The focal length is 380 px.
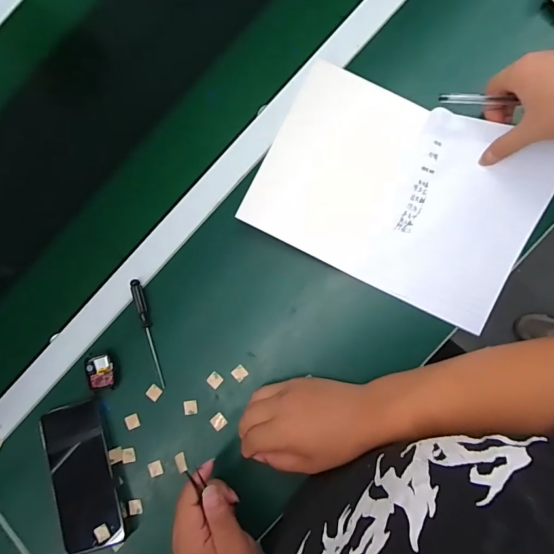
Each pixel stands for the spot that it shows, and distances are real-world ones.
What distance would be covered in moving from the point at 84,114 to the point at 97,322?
476 mm

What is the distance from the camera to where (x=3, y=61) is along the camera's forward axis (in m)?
0.578

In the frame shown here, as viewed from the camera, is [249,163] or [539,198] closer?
[539,198]

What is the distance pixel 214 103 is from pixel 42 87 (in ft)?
1.242

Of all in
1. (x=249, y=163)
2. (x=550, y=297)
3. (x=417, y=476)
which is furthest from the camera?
(x=550, y=297)

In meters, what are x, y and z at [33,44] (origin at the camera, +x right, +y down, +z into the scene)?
(-0.398, -0.379, 0.613)

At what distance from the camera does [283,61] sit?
0.476 m

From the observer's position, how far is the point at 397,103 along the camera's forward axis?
437 millimetres

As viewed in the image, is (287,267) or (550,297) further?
(550,297)

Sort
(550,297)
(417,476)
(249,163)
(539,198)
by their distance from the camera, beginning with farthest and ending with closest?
(550,297), (249,163), (539,198), (417,476)

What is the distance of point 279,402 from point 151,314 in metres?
0.195

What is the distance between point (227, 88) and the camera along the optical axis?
0.476 meters

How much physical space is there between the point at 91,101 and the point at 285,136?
19.53 inches

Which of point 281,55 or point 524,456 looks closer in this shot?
point 524,456

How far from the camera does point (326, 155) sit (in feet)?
1.453

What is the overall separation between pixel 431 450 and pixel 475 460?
0.037 meters

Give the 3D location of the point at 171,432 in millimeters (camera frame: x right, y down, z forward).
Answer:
(-126, 184, 438)

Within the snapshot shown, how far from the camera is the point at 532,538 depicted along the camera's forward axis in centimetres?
18.0

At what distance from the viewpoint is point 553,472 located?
0.685 feet

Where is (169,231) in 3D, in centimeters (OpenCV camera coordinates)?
(-13.6, -5.6, 47.0)

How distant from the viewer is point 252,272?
445 mm

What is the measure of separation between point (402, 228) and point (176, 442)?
35.9cm

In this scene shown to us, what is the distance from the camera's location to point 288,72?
0.476 meters
